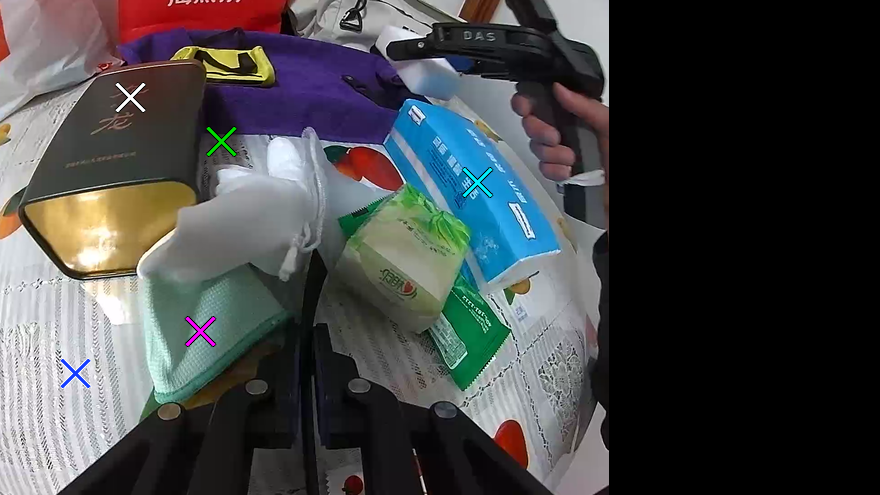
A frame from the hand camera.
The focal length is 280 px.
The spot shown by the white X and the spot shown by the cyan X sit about 20.3 cm from each other.
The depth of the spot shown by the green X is 19.1 cm.
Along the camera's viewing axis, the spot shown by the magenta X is 10.6 cm out.
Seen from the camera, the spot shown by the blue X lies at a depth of 8.6 cm.
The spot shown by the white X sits 10.3 cm from the camera.
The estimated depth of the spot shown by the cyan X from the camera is 15.0 cm.
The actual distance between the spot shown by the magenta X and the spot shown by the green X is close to 14.3 cm.
